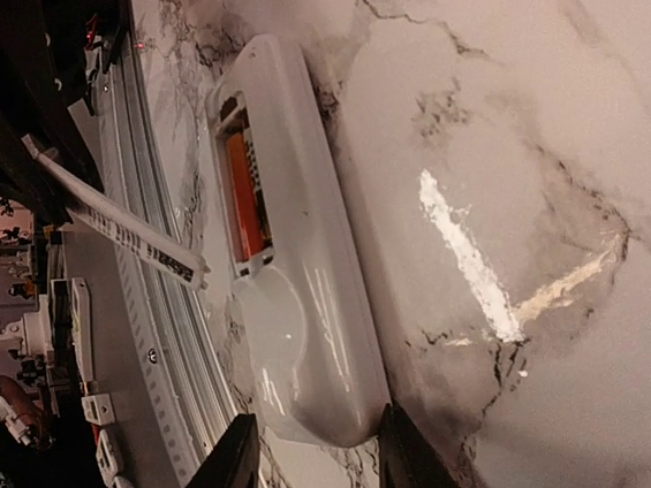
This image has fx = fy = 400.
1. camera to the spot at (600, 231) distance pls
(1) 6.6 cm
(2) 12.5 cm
1
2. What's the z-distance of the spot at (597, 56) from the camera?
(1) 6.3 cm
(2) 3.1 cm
1
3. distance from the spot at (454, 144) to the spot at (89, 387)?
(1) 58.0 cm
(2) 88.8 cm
1
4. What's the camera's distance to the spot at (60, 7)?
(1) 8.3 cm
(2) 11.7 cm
2
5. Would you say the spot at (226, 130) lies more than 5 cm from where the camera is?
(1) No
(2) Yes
2
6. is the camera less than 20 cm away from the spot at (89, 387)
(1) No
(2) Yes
1
